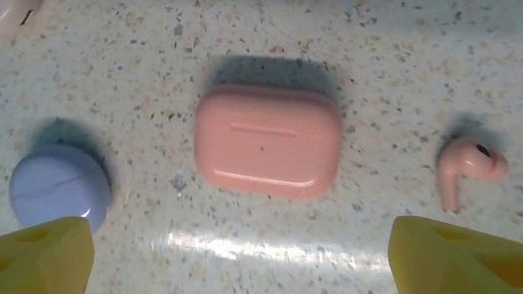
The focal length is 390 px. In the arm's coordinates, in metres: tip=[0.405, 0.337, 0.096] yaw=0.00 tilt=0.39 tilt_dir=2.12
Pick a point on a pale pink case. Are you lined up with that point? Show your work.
Pale pink case: pixel (264, 140)
Spot straight below the gripper: (270, 161)
Gap right in the image ≈ -0.003 m
Gap up in the image ≈ 0.009 m
Image right, in the arm's axes = (cos(yaw), sin(yaw)) = (cos(0.00), sin(0.00)) = (1.000, 0.000)
Image up, in the arm's axes = (-sin(yaw), cos(yaw)) = (0.000, 1.000)
Move = gap right × image right + gap up × image up = -0.003 × (1.000, 0.000) + 0.009 × (0.000, 1.000) = (-0.003, 0.009) m
Goal = tip + move = (0.405, 0.337) + (-0.003, 0.009) = (0.402, 0.346) m
Length of the move = √((-0.003)² + 0.009²) = 0.009 m
Lined up (within 0.02 m)? 0.009 < 0.02, so yes
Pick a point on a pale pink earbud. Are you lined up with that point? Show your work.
Pale pink earbud: pixel (466, 157)
Spot straight below the gripper: (270, 161)
Gap right in the image ≈ 0.072 m
Gap up in the image ≈ 0.003 m
Image right, in the arm's axes = (cos(yaw), sin(yaw)) = (cos(0.00), sin(0.00)) = (1.000, 0.000)
Image up, in the arm's axes = (-sin(yaw), cos(yaw)) = (0.000, 1.000)
Move = gap right × image right + gap up × image up = 0.072 × (1.000, 0.000) + 0.003 × (0.000, 1.000) = (0.072, 0.003) m
Goal = tip + move = (0.405, 0.337) + (0.072, 0.003) = (0.477, 0.340) m
Length of the move = √(0.072² + 0.003²) = 0.072 m
Lined up (within 0.02 m)? 0.072 ≥ 0.02, so no
